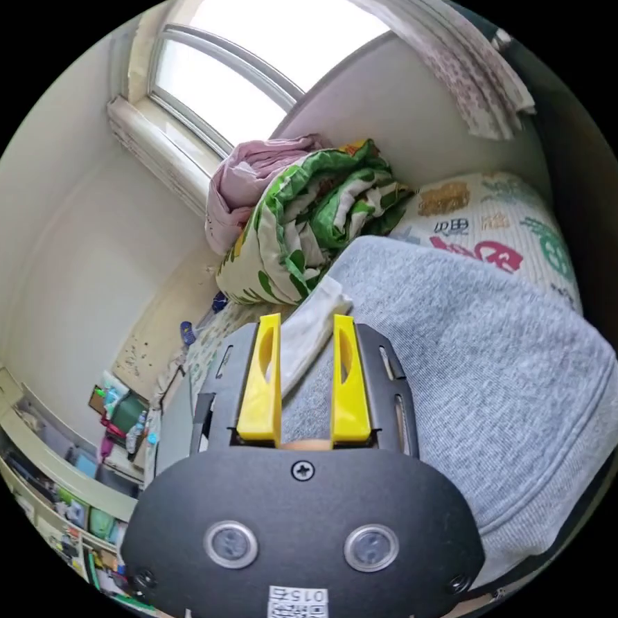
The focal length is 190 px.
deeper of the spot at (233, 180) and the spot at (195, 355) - the spot at (195, 355)
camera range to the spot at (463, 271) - 15.2 cm
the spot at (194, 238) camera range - 221.1 cm
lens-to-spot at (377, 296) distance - 20.4 cm
